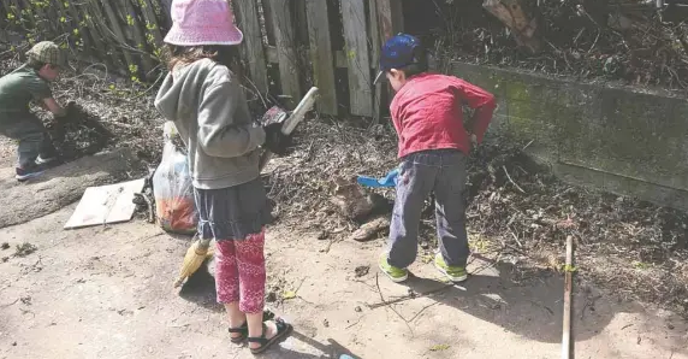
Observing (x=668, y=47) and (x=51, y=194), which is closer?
(x=668, y=47)

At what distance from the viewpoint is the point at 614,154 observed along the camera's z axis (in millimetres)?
3728

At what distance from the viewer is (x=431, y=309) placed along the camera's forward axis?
335 cm

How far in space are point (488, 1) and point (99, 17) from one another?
4082 millimetres

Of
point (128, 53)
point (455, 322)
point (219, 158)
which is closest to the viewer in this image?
point (219, 158)

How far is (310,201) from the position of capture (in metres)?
4.32

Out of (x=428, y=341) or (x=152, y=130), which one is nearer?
(x=428, y=341)

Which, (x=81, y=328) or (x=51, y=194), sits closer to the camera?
(x=81, y=328)

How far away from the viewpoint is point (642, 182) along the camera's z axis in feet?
12.1

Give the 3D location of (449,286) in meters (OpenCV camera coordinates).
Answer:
(0.59, 0.59, 3.51)

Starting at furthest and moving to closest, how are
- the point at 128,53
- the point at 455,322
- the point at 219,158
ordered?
the point at 128,53
the point at 455,322
the point at 219,158

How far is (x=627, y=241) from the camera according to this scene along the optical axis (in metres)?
3.56

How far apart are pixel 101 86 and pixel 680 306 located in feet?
18.0

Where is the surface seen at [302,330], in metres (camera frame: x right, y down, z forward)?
(-0.22, 0.79, 3.28)

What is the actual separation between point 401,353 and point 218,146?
4.50ft

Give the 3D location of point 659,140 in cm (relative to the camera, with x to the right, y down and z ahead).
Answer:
(177, -22, 354)

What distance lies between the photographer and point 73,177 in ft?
16.5

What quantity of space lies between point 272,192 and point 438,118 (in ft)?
5.58

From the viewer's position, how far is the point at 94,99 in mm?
6204

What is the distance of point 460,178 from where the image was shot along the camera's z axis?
10.6ft

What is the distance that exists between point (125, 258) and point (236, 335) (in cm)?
122

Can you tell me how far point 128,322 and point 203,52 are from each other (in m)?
1.66

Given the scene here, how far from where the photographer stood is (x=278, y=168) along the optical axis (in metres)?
4.66
